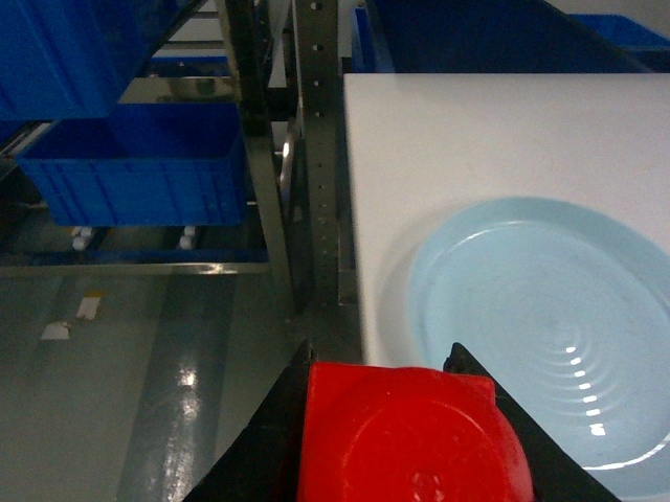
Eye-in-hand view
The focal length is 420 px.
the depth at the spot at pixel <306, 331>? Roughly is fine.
1085 mm.

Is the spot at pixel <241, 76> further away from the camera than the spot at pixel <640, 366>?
Yes.

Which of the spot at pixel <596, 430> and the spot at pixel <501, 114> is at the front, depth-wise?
The spot at pixel <596, 430>.

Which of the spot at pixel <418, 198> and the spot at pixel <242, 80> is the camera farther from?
The spot at pixel <242, 80>.

